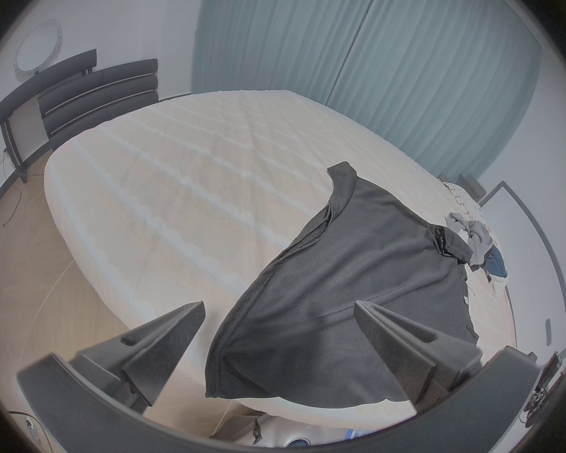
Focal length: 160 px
- In this picture, how far from the camera is the spot at pixel (402, 142)?
a: 117.6 centimeters b: 83.4 centimeters c: 59.2 centimeters
- a
- In this picture, how far from the camera is the spot at pixel (229, 161)?
a: 99.2 centimeters b: 26.2 centimeters c: 50.9 centimeters
- b
- In this picture, how far from the camera is the spot at pixel (299, 238)?
a: 21.1 centimeters b: 9.9 centimeters
- a
- In this picture, how far from the camera is the spot at pixel (212, 149)?
a: 27.0 centimeters b: 56.4 centimeters c: 117.7 centimeters d: 12.9 centimeters
- a
- In this picture, how far from the camera is the spot at pixel (152, 218)?
a: 31.5 centimeters b: 16.0 centimeters c: 62.1 centimeters
- b
- In this picture, how far from the camera is the spot at pixel (393, 293)?
a: 42.2 centimeters b: 9.2 centimeters c: 4.3 centimeters d: 19.7 centimeters
- d
- What distance is there between the spot at pixel (134, 280) and the spot at pixel (402, 142)?
a: 92.6 centimeters b: 47.3 centimeters c: 24.1 centimeters d: 181.2 centimeters
- d
